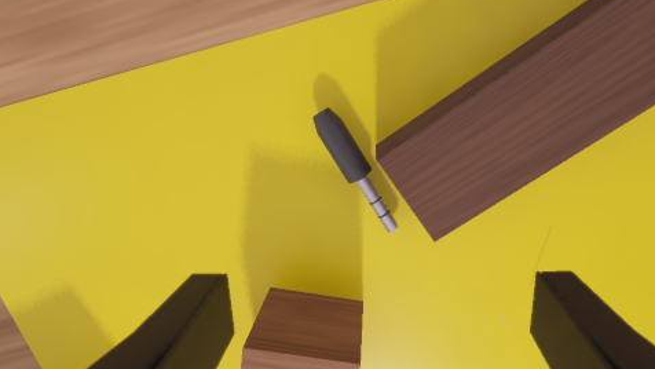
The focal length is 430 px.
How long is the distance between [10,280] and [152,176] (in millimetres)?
94

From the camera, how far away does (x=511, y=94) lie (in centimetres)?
15.1

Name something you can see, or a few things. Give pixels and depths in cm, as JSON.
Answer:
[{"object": "block", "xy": [540, 105], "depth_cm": 15.1}, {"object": "cube", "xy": [300, 365], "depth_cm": 17.3}, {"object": "plug", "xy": [351, 163], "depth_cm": 18.3}]

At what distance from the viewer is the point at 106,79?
197 mm

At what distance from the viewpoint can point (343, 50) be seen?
7.19 inches

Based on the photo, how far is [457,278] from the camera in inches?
8.12

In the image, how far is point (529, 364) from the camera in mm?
216

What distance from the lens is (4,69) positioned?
0.201 meters

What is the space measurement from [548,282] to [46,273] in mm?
231

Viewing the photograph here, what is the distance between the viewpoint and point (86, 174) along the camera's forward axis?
0.692 feet

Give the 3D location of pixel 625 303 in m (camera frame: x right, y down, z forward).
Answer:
(0.149, 0.060, 0.201)

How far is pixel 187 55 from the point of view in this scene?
0.191 meters

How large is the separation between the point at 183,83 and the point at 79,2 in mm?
51

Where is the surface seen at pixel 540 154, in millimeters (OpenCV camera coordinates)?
(81, -11, 156)

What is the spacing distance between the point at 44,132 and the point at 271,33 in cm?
11.2
